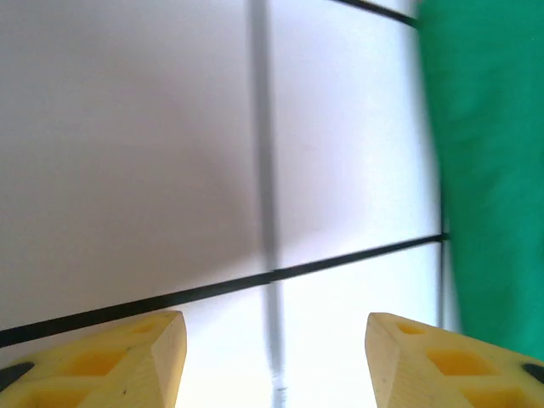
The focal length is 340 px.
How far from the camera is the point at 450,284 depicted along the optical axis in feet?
0.576

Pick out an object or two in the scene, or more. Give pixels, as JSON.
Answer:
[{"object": "green t-shirt", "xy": [489, 170]}]

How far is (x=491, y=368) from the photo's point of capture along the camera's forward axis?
0.209ft

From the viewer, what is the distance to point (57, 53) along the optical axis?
0.264 ft

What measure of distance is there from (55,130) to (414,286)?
15.4 cm

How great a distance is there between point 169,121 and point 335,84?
66 mm

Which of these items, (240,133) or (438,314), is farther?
(438,314)

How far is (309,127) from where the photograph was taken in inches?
4.78

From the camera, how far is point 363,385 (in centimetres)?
14.4

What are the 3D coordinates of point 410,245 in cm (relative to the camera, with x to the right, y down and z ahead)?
(6.5, 1.8, 15.6)

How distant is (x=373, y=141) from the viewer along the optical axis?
5.48 inches

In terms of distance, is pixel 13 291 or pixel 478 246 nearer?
pixel 13 291

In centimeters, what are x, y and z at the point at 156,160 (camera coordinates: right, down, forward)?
(-3.2, -1.3, 9.4)

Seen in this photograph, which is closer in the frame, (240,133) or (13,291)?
(13,291)

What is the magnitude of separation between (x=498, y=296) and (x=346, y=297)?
10.4 centimetres

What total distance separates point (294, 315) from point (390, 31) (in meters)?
0.123

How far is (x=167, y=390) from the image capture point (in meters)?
0.079

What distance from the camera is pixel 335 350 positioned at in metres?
0.134
